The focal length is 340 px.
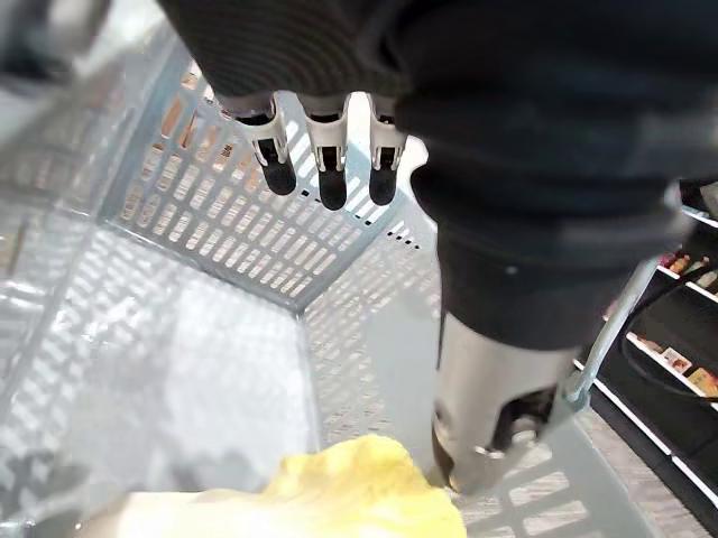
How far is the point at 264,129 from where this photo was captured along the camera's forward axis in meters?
0.156

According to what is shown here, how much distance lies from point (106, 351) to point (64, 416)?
0.053 metres

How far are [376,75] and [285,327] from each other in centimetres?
31.5

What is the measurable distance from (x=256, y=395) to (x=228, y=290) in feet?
0.376

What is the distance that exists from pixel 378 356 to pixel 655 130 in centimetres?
25.9

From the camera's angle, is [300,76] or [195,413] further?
[195,413]

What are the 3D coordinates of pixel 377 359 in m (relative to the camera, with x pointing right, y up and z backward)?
(0.008, -0.069, -0.292)

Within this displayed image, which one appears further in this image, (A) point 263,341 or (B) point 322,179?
(A) point 263,341

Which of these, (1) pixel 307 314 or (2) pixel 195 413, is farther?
(1) pixel 307 314

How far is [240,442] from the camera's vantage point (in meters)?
0.261

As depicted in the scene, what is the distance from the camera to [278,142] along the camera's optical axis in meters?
0.168

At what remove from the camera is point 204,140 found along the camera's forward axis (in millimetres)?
277

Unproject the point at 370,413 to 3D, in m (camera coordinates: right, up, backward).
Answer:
(0.002, -0.107, -0.272)

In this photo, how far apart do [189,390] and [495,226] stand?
27.6cm

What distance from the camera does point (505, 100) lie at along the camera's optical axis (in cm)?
5.4

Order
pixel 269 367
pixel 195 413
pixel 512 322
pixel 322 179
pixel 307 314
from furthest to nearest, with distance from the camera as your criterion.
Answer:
pixel 307 314
pixel 269 367
pixel 195 413
pixel 322 179
pixel 512 322

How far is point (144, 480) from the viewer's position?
207mm

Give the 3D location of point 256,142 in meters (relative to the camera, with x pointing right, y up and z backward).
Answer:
(-0.054, 0.065, -0.163)

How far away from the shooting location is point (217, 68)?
99 mm

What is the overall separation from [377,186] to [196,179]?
190mm

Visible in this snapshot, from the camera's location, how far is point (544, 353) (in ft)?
0.263

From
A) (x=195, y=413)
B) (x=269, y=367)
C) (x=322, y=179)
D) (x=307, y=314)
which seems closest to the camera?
(x=322, y=179)

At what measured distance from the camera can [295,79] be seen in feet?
0.316
